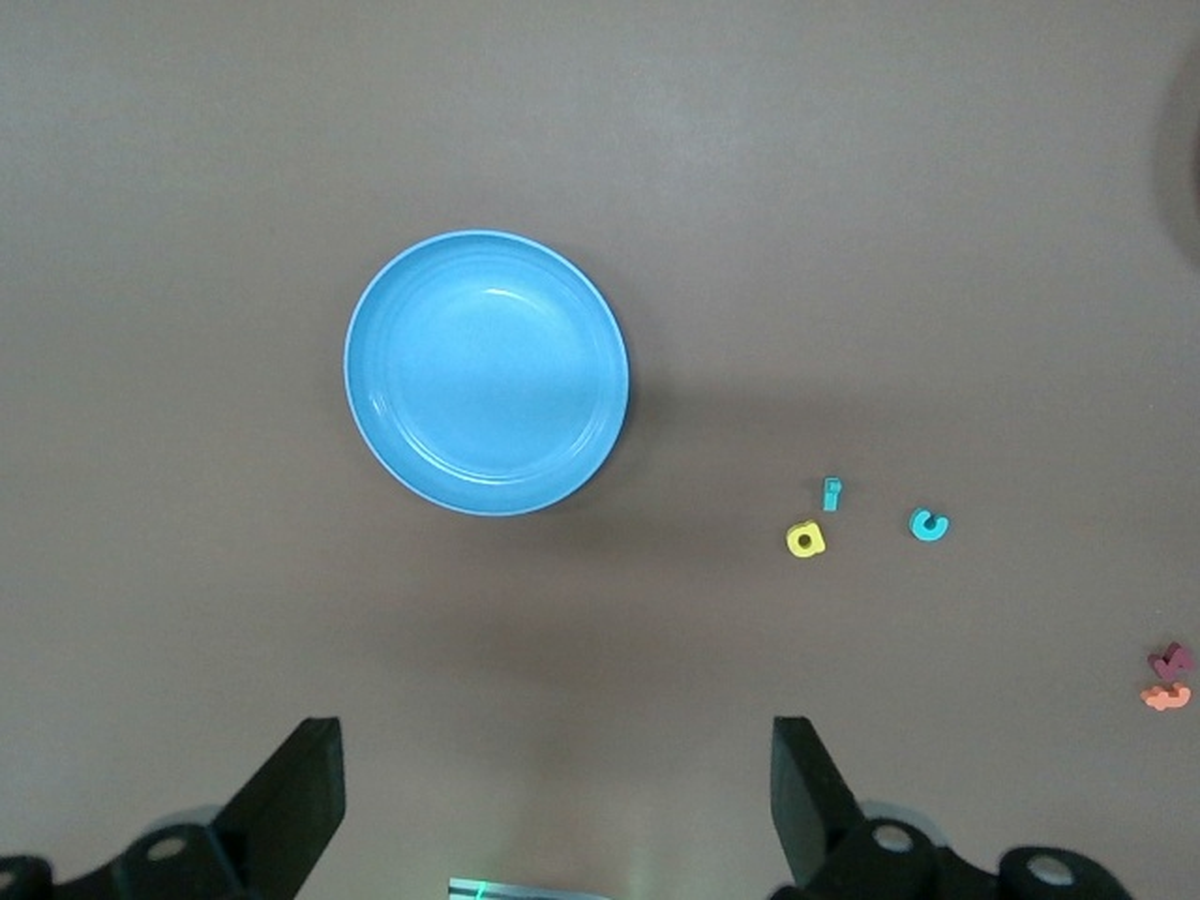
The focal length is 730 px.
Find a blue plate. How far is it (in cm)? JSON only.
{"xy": [486, 374], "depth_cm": 51.9}
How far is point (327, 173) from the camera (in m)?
0.492
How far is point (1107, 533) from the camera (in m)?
0.523
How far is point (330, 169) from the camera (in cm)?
49.1
